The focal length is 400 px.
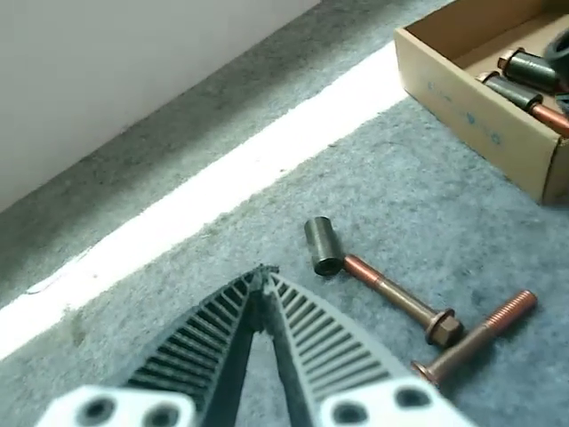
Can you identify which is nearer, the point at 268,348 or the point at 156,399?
the point at 156,399

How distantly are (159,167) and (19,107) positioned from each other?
150 millimetres

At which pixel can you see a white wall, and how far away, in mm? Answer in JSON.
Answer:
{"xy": [106, 61], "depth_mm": 401}

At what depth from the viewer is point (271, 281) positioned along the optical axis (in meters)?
0.120

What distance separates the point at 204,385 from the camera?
81 mm

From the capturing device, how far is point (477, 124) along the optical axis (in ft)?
0.792

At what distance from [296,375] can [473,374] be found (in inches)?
5.44

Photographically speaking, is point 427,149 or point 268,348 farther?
point 427,149

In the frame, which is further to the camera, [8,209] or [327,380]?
[8,209]

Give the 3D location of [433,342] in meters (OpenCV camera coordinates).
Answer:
(0.073, 0.063, 0.197)

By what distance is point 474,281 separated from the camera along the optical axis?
8.33 inches

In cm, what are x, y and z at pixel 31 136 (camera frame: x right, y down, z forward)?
(-25.5, -7.8, 40.6)

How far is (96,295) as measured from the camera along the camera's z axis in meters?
0.303

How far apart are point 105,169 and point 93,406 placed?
37.7cm

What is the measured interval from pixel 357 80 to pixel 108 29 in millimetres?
243

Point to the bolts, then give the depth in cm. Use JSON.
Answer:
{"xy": [396, 298], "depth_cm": 21.2}

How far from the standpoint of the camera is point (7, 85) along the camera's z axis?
372 millimetres

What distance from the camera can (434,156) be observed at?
27.1 cm

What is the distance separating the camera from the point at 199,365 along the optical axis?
8.7cm
